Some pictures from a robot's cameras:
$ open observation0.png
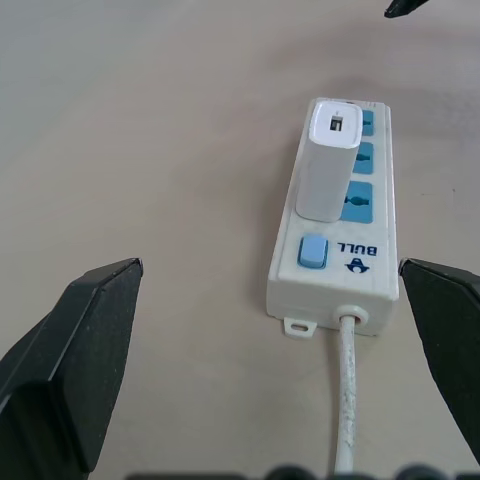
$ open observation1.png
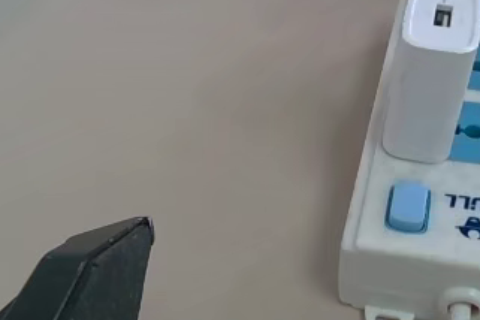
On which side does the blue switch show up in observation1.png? Right.
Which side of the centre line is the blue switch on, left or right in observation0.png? Right.
